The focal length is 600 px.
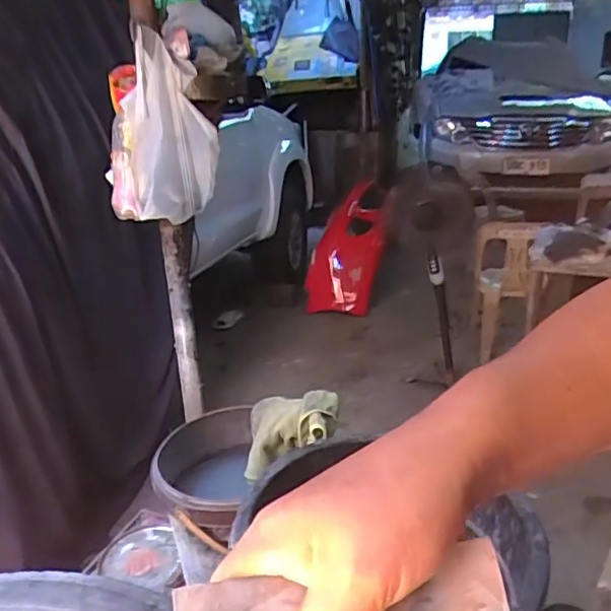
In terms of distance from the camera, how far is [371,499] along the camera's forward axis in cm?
24.7

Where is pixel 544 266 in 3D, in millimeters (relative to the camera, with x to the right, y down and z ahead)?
(897, -147, 2245)

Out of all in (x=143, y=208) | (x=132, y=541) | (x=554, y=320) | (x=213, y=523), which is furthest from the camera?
(x=143, y=208)

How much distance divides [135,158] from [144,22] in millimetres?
293

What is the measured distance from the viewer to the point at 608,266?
2145 mm

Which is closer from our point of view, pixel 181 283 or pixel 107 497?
pixel 181 283

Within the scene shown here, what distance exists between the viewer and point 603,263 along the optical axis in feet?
7.031

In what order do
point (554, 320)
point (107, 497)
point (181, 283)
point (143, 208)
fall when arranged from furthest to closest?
point (107, 497) → point (181, 283) → point (143, 208) → point (554, 320)

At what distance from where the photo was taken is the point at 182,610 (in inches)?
9.44

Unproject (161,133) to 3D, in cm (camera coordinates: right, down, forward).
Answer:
(-32.0, -38.3, 133.1)

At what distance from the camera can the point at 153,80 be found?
52.92 inches

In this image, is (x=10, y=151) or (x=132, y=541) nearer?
(x=132, y=541)

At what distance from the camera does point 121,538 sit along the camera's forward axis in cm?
101.6

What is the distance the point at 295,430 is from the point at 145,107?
88.0 cm

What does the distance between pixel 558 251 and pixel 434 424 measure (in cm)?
209.0

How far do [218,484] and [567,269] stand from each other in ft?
5.529

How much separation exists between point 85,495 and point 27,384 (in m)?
0.457

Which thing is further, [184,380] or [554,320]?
[184,380]

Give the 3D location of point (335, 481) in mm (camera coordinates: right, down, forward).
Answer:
(13, 77, 261)

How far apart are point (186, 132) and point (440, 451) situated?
4.026ft

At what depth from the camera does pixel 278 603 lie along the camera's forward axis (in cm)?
25.0

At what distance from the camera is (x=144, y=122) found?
4.485ft

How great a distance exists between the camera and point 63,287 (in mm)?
1902
